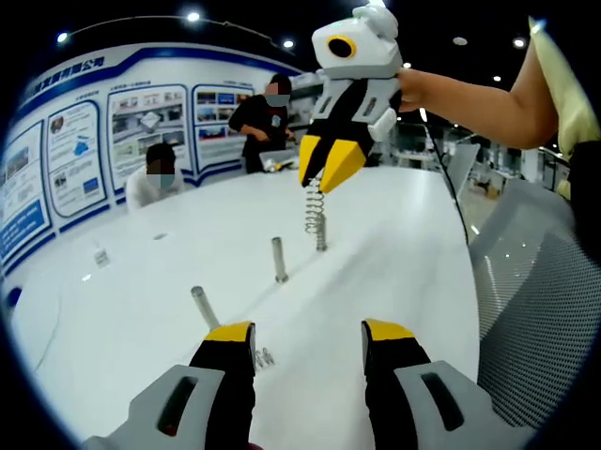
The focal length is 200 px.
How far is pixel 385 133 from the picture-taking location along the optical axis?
14.7 centimetres

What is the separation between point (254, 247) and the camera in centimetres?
33.4

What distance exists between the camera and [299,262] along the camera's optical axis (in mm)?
286

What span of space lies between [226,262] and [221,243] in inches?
2.96

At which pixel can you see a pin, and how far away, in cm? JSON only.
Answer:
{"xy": [321, 239], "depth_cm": 30.3}

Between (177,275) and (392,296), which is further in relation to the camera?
(177,275)

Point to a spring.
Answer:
(315, 208)

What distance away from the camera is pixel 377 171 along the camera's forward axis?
1.15m

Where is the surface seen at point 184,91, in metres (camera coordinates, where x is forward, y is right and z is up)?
(1.510, -1.336, 1.548)

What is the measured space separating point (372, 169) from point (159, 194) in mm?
1411

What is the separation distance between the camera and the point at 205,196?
765mm

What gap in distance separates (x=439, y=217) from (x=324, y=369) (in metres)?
0.46

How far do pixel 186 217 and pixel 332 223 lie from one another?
426 mm

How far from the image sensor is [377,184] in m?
0.77

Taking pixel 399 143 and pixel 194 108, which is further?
pixel 399 143

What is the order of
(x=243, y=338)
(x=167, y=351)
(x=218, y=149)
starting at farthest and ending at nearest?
(x=218, y=149) → (x=167, y=351) → (x=243, y=338)

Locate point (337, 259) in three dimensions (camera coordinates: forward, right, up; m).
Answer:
(0.286, 0.048, -0.043)

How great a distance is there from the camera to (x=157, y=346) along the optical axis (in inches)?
5.43

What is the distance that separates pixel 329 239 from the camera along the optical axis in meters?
0.35
